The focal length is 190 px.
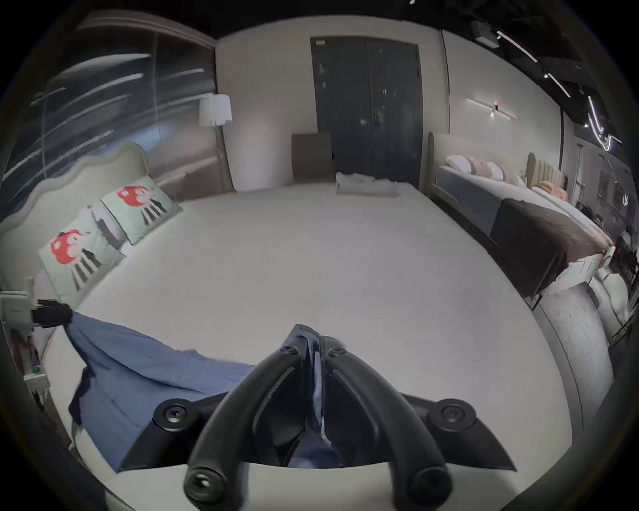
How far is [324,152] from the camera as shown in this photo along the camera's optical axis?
5.115ft

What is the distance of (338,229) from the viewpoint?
0.577 m

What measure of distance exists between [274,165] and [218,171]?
78.8 cm

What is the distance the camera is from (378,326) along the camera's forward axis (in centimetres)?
29.2

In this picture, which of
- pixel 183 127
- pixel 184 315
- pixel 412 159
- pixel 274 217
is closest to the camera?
pixel 184 315

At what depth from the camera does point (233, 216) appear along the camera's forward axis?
0.760m

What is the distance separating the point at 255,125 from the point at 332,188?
2.015 metres

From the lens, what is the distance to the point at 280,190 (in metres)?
1.021

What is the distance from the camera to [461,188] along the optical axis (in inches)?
61.83

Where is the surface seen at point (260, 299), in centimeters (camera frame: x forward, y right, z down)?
(36.0, -11.8, 8.6)

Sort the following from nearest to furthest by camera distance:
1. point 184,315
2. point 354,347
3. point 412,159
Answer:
point 354,347 < point 184,315 < point 412,159

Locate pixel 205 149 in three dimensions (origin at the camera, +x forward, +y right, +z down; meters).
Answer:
(1.875, -1.449, -1.363)

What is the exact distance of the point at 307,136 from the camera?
1523 mm

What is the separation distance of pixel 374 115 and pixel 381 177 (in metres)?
0.895

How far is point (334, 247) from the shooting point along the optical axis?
494mm

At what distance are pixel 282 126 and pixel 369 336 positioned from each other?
8.714 feet

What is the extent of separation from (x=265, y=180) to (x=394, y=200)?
219.7cm

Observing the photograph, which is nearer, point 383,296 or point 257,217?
point 383,296

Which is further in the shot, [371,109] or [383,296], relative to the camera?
[371,109]

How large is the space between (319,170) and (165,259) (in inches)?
57.56

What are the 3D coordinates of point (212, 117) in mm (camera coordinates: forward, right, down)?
(1433, -1138, -1468)

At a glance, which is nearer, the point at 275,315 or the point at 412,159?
the point at 275,315

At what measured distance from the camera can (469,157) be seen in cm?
169.9
